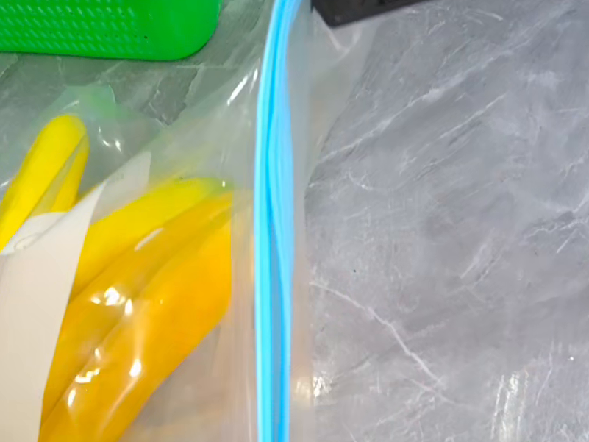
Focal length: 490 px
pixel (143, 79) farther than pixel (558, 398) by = 12.6 centimeters
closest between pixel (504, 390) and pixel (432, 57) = pixel (504, 390)
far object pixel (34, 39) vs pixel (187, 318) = pixel (34, 39)
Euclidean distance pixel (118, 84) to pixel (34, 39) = 7.0 centimeters
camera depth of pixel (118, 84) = 37.3 centimeters
